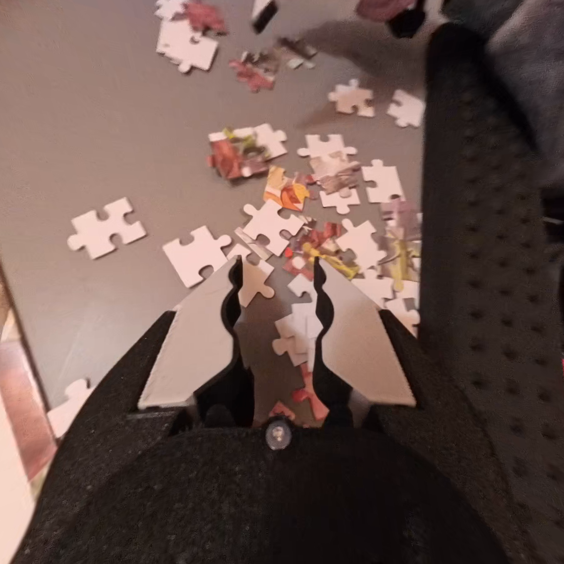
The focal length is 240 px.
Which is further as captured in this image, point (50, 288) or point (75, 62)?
point (75, 62)

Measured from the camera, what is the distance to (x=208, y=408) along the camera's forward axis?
66 mm

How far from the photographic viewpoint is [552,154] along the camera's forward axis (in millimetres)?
207

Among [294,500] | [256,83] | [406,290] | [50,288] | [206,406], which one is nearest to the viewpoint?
[294,500]

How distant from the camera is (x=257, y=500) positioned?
0.140 ft

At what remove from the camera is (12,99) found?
167 mm

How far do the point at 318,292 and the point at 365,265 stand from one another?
6.6cm

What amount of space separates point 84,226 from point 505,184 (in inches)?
12.33

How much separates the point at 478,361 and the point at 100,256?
247 millimetres

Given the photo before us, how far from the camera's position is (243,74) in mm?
205

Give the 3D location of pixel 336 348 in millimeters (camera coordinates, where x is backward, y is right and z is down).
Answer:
(-77, 18, 22)

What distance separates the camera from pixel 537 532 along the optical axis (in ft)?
0.417

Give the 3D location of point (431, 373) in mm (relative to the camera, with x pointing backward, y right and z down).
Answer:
(-69, 44, 27)

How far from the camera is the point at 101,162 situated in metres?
0.165

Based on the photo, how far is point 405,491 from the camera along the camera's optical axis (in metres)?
0.044

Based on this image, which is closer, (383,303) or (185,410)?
(185,410)

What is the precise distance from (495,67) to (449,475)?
32.9 centimetres

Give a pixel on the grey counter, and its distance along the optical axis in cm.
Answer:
(91, 122), 17.2 cm
